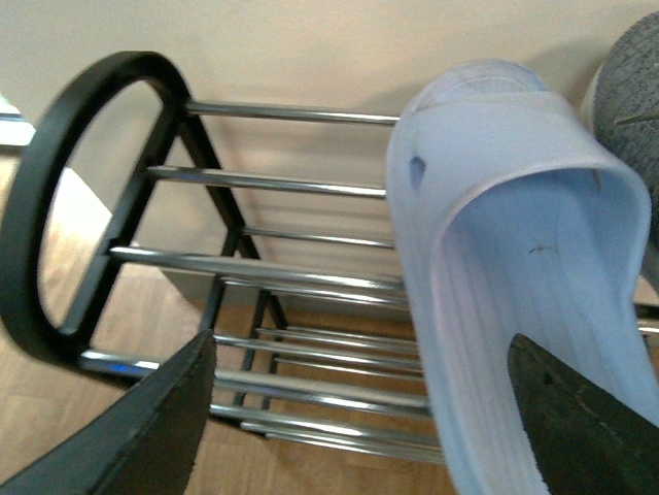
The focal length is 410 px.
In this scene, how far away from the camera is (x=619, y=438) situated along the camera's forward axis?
0.07 meters

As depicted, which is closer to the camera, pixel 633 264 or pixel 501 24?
pixel 633 264

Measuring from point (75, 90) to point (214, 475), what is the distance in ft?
2.09

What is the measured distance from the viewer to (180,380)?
7.8 cm

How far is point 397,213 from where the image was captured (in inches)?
7.75

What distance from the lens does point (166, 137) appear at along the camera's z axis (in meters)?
0.25

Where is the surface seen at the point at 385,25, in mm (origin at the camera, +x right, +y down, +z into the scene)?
(34, -139, 249)

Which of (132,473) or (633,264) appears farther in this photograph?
(633,264)

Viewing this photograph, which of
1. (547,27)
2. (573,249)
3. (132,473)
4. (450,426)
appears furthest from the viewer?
(547,27)

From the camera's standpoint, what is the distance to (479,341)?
16.6cm

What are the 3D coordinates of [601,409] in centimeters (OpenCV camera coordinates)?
(4.8, 2.8, 7.2)

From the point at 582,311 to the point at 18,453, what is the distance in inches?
33.33

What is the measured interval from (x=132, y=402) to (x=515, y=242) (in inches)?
6.87

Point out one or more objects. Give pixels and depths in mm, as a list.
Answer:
- grey knit sneaker (630,98): 188 mm

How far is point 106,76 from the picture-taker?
0.19 meters

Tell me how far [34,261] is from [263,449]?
597 mm

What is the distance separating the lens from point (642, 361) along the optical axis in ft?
0.52

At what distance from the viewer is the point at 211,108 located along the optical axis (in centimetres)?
26.0
